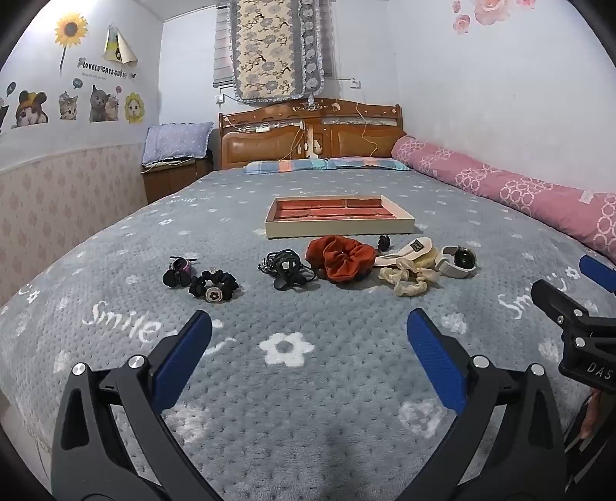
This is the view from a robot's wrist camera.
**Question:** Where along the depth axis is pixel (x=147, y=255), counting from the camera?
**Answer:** 416 mm

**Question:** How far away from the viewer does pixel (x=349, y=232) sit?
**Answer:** 497 mm

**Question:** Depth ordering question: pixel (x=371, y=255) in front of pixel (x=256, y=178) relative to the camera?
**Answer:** yes

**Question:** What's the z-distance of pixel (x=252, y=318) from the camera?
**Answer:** 259 mm

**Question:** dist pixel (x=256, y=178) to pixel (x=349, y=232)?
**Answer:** 1067 mm

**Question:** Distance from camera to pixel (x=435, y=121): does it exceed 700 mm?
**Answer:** yes

